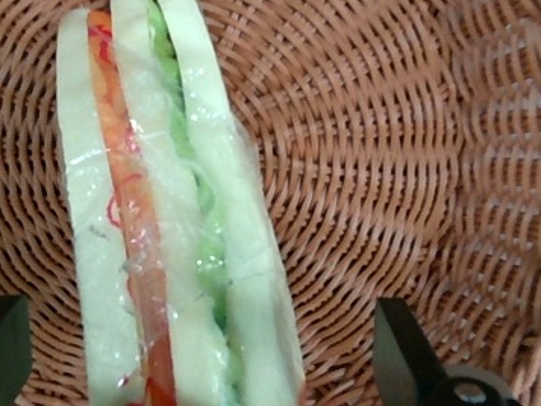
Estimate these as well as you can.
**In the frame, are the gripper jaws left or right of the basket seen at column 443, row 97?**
Left.

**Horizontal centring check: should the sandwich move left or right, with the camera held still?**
Right.

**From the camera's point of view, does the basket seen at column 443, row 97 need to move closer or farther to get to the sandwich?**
Closer.

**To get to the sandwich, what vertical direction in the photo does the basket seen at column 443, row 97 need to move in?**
Down.

